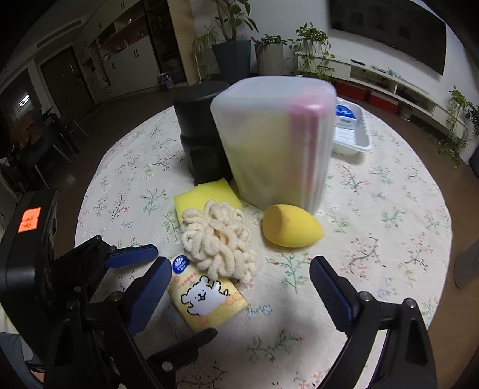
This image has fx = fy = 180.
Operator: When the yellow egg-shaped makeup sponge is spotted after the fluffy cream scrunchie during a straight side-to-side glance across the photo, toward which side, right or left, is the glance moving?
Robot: right
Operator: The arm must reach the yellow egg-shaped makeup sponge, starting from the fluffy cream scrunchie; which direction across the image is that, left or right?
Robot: right
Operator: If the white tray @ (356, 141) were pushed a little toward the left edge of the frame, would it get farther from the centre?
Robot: no
